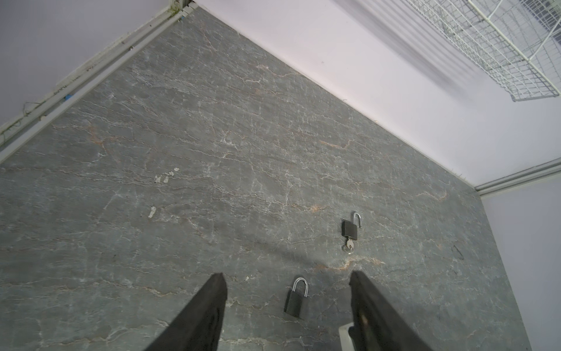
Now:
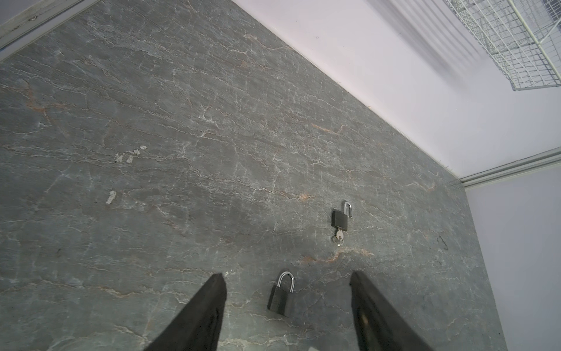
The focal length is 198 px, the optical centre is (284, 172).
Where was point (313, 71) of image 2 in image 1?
[320, 92]
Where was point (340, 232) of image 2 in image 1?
[350, 241]
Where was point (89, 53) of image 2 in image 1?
[134, 94]
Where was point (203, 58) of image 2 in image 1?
[222, 89]
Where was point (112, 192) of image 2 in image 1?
[153, 208]
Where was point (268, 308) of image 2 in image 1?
[285, 311]
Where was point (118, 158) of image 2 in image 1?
[157, 179]
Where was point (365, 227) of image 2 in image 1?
[376, 237]
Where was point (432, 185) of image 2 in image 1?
[444, 194]
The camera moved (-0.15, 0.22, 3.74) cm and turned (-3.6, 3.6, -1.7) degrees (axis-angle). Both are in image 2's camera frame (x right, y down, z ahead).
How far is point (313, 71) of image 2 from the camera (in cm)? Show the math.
In image 1: (320, 92)
Lens distortion: small, but non-square pixels can throw off triangulation
Depth ≈ 52.8 cm
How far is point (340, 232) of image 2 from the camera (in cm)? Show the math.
In image 1: (350, 241)
Lens distortion: small
Corrected for the turn = (350, 241) rotated by (3.6, -3.6, 1.7) degrees = (334, 228)
Disparity in x = 334 − 340 = -6 px, too small to triangulate
Depth ≈ 37.1 cm
